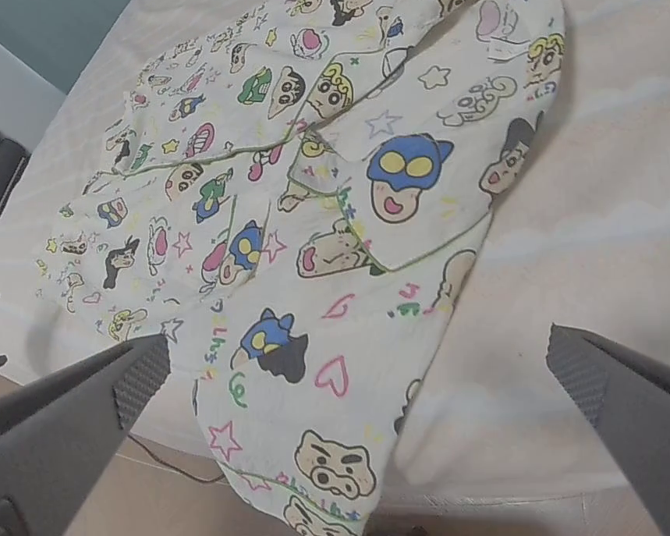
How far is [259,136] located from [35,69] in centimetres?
262.1

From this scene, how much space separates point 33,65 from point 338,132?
106.23 inches

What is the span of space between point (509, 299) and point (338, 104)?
19.3cm

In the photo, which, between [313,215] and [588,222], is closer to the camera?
[588,222]

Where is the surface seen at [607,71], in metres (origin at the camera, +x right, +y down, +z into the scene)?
(0.163, -0.105, 0.188)

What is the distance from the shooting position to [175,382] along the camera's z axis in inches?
11.68

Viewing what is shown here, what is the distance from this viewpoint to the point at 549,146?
0.20 metres

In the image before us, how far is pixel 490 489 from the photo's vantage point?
0.580 ft

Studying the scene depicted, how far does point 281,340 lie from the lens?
0.811 feet

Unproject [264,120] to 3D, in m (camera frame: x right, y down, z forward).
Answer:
(-0.067, -0.133, 0.353)

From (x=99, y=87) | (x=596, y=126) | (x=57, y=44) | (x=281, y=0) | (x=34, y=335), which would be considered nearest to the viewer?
(x=596, y=126)

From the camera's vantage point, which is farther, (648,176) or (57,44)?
(57,44)

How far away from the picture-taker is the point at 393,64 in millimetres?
277

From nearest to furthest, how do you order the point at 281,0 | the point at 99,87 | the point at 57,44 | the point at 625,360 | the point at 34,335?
1. the point at 625,360
2. the point at 281,0
3. the point at 34,335
4. the point at 99,87
5. the point at 57,44

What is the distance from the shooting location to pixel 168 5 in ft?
2.45

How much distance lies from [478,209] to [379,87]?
0.14 metres

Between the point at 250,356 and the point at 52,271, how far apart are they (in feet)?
1.24

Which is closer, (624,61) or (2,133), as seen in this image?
(624,61)

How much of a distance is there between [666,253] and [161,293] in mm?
345

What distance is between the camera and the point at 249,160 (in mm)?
342

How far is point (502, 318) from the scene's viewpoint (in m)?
0.19

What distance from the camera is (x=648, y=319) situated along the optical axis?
0.508 ft

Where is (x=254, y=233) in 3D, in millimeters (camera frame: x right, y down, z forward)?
(-60, -24, 304)
